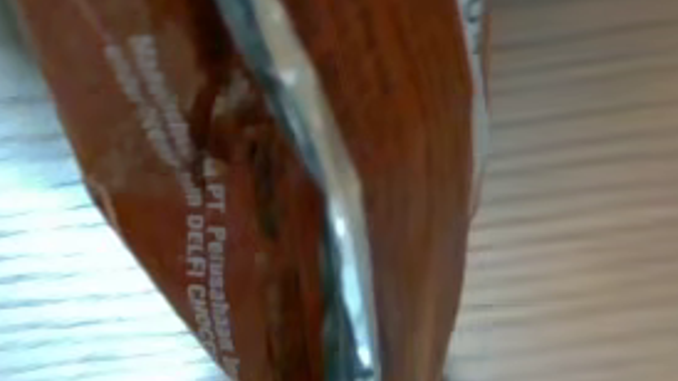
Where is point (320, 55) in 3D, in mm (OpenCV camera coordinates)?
(-1, -11, 63)

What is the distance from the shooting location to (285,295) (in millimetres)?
68

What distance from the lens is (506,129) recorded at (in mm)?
101

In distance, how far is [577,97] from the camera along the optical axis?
0.100 metres

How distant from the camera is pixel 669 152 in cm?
10.7

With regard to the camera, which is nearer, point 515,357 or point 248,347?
point 248,347

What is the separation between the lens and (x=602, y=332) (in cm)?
12.5

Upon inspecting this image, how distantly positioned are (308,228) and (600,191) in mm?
58

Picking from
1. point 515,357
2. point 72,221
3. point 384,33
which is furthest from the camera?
point 515,357

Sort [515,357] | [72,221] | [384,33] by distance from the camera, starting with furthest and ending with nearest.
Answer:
1. [515,357]
2. [72,221]
3. [384,33]

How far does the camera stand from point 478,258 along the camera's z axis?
11.2cm

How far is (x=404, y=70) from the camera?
2.59 inches

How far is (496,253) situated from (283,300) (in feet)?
0.170

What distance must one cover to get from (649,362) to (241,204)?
88 mm

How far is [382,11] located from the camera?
6.4 cm

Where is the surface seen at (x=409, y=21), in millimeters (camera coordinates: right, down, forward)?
(6, -14, 66)

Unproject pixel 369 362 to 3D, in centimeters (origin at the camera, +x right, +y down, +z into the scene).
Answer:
(0.2, 1.4, 6.5)

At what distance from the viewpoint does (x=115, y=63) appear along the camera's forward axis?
71 millimetres

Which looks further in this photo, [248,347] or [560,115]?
[560,115]

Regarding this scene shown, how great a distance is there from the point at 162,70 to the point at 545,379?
86 millimetres
